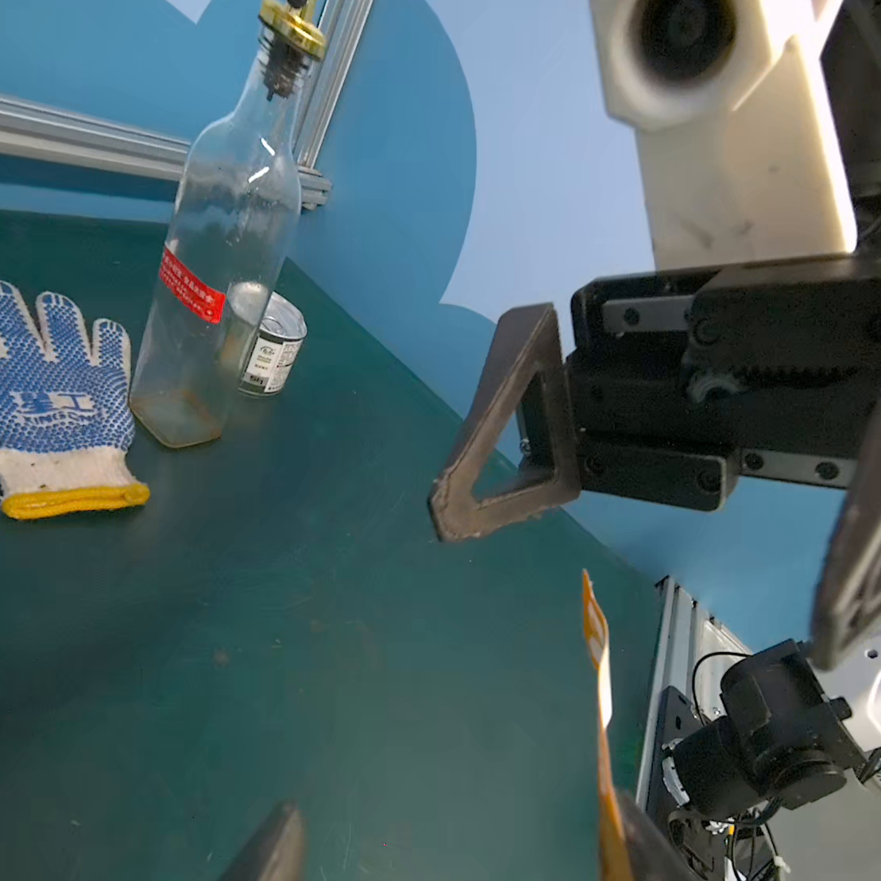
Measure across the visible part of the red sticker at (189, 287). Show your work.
Actual size ≈ 4.7 cm
Edge pixels: (160, 263), (222, 314)
Size in pixels = √((222 − 160)² + (314 − 263)²) = 80 px
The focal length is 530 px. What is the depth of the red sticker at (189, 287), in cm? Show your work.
Distance from the camera = focal length × actual size / size in pixels = 530 × 4.7 / 80 = 31.1 cm
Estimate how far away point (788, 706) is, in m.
0.379
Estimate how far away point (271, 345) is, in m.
0.455
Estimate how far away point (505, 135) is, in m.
0.600
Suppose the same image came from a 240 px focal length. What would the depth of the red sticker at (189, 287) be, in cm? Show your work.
Distance from the camera = focal length × actual size / size in pixels = 240 × 4.7 / 80 = 14.1 cm
